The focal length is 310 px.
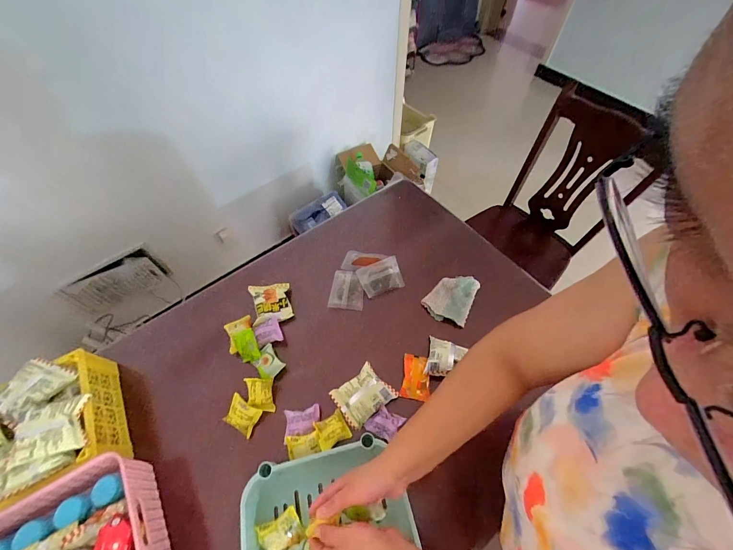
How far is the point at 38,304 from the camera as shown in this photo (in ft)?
3.43

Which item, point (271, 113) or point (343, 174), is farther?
point (343, 174)

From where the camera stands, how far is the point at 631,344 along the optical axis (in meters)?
0.25

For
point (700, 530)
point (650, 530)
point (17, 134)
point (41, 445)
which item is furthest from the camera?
point (17, 134)

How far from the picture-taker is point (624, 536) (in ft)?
0.72

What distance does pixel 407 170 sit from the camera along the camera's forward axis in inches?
61.25

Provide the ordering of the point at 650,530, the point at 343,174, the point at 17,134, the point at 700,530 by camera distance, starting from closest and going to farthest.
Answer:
the point at 700,530 < the point at 650,530 < the point at 17,134 < the point at 343,174

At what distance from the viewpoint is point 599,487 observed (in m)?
0.25

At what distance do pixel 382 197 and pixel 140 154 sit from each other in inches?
32.27

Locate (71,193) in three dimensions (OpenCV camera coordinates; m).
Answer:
(-0.938, -0.260, 0.994)

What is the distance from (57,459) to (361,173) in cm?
122.4

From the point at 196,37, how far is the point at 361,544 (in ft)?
3.60

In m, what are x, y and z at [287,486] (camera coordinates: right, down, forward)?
(-0.144, 0.386, 0.570)

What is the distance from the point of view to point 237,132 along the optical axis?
4.016ft

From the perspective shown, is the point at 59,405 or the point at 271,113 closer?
the point at 59,405

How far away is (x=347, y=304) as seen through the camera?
0.74 metres

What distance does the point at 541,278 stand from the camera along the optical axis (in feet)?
4.19

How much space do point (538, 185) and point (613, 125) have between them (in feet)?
0.86

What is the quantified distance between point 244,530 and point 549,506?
461 mm

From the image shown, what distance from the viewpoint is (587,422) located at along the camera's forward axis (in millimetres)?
272

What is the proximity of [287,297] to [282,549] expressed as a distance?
1.505ft

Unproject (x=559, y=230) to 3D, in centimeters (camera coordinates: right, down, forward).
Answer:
(72.4, -16.7, 117.4)

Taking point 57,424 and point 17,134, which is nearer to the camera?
point 57,424
